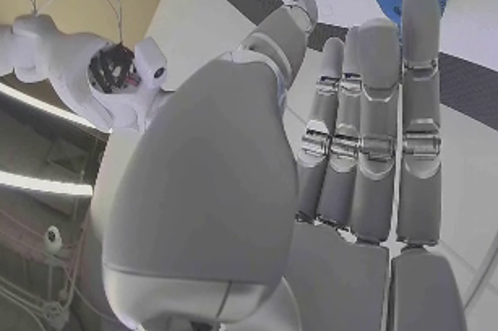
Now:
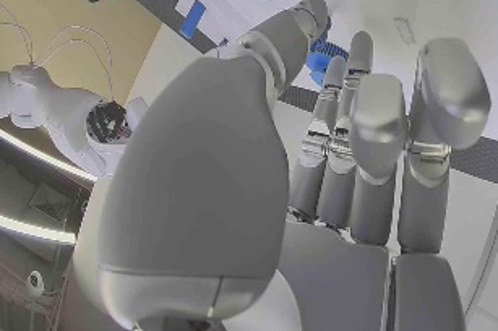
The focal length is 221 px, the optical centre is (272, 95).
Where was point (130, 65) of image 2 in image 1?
[144, 9]
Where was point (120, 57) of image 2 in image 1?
[133, 1]
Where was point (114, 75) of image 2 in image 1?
[127, 19]
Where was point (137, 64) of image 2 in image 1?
[150, 7]
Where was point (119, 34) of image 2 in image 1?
out of view
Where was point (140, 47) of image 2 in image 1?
out of view
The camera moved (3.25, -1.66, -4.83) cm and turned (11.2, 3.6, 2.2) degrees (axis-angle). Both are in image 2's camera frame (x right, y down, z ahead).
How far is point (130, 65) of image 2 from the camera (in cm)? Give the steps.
Match in image 1: (144, 9)
Lens distortion: too large to triangulate
Depth ≈ 210.0 cm
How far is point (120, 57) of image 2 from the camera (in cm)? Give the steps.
Match in image 1: (133, 1)
Lens distortion: too large to triangulate
Depth ≈ 201.8 cm
